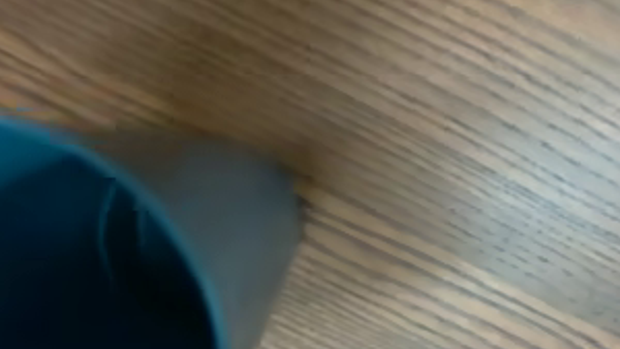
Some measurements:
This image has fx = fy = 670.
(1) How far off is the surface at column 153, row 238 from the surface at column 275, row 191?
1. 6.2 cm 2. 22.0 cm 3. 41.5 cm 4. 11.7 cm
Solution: 1.
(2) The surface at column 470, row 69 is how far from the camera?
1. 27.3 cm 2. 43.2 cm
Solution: 1.
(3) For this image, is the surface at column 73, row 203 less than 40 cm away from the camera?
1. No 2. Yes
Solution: 2.
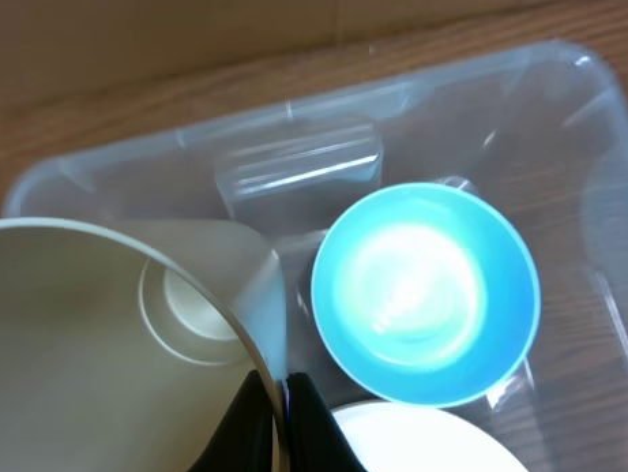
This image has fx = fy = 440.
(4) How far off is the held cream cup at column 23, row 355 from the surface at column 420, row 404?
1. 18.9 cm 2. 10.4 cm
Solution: 1.
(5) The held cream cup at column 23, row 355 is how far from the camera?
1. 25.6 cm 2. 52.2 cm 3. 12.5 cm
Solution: 3.
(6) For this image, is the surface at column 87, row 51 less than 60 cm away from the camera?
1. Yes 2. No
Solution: 1.
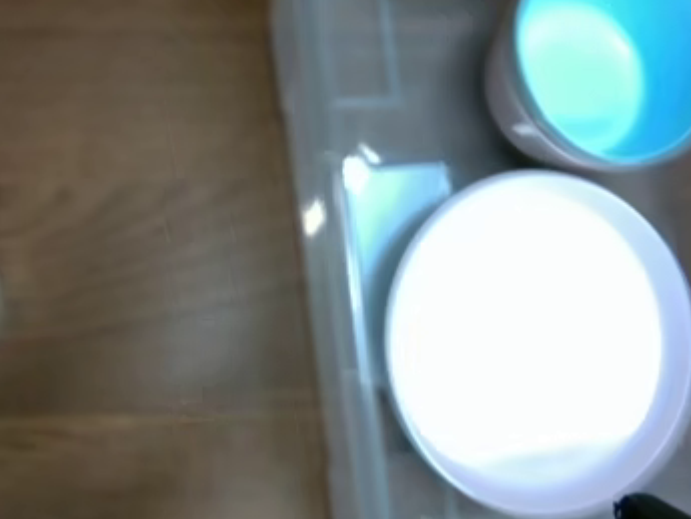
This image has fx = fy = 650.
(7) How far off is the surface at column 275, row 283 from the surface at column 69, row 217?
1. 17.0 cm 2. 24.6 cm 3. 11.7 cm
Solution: 3.
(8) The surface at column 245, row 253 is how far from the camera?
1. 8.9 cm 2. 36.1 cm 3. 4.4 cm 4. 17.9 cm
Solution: 2.
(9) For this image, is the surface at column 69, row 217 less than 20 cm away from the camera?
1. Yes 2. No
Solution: 2.
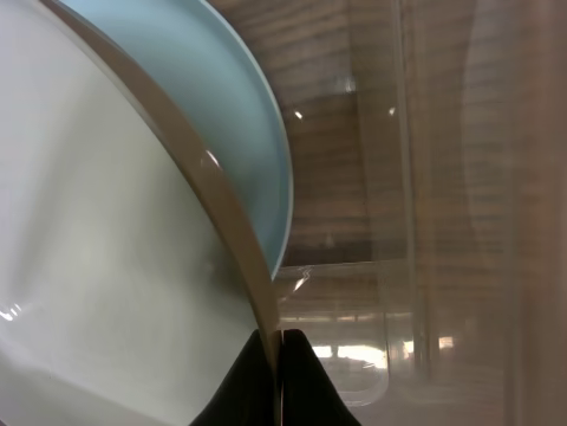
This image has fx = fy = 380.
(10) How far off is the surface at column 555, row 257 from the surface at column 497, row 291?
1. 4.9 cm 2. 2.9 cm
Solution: 2.
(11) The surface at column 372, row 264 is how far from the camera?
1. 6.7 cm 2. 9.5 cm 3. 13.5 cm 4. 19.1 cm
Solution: 4.
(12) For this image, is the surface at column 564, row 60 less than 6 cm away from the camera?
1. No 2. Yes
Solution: 1.
